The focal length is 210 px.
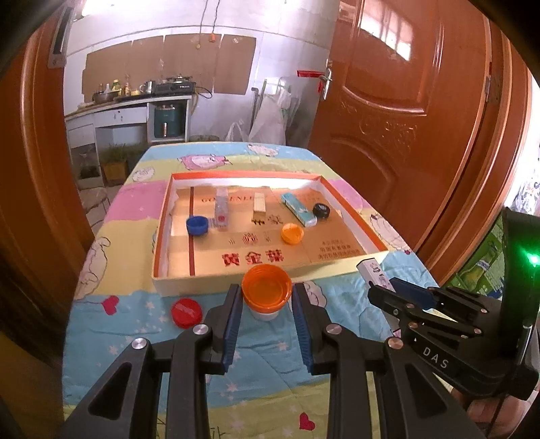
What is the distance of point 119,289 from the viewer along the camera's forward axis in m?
0.179

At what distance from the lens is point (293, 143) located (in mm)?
1584

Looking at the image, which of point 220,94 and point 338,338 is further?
point 220,94

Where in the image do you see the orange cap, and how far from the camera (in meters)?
(267, 287), 0.120 meters

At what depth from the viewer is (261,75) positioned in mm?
1614

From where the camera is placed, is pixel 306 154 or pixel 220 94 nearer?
pixel 306 154

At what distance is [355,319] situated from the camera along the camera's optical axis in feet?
0.681

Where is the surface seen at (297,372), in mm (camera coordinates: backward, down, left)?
(-158, 124, -26)

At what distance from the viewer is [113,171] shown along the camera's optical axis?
137.0 centimetres

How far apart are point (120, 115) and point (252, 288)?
1.751 metres

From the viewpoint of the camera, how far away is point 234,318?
0.283ft

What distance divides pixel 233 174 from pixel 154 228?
174 millimetres

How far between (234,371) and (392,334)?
18.1 centimetres

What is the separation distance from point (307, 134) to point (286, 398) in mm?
1666

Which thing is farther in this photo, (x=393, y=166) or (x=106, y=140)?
(x=106, y=140)

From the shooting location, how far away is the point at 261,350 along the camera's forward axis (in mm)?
171

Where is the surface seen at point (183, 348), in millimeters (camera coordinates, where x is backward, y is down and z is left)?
(-62, 40, 30)

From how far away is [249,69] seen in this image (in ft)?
5.036
